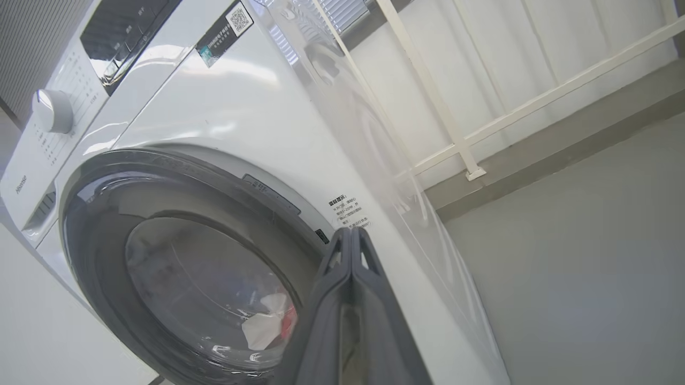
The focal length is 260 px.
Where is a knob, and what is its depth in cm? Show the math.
Pixel: (52, 110)
Opposite edges: (51, 132), (54, 90)
Apparent span = √((54 − 51)² + (132 − 90)²) = 42 px
Physical span ≈ 5.2 cm
Depth = focal length × physical span ÷ apparent span = 260 × 5.2 ÷ 42 = 32.2 cm
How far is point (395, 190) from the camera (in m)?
0.371
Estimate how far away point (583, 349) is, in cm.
42.6
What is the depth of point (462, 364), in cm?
33.4
